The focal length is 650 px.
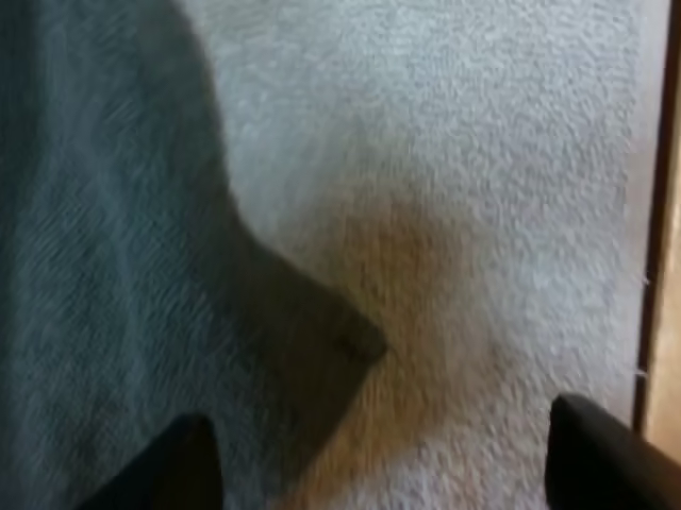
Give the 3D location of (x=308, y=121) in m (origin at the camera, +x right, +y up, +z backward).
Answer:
(-0.012, 0.037, -0.164)

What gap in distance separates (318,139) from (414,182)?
0.087 feet

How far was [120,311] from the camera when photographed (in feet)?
0.561

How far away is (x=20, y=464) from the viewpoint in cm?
17.7

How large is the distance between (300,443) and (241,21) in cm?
10.9

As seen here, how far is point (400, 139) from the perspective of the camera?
162 millimetres

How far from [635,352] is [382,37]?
100mm

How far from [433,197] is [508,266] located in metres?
0.025

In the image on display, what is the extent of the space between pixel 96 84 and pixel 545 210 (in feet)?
0.386

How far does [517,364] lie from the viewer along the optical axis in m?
0.164

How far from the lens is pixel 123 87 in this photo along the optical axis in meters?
0.166

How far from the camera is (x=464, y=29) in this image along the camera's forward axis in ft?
0.522

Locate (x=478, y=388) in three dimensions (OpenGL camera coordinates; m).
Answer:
(0.031, -0.031, -0.165)

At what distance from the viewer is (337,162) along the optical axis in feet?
0.538

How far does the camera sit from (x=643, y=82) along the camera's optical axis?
0.512 feet

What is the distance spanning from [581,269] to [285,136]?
3.19 inches

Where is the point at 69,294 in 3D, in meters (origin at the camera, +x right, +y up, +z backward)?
(-0.075, -0.007, -0.172)

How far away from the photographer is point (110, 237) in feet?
0.556
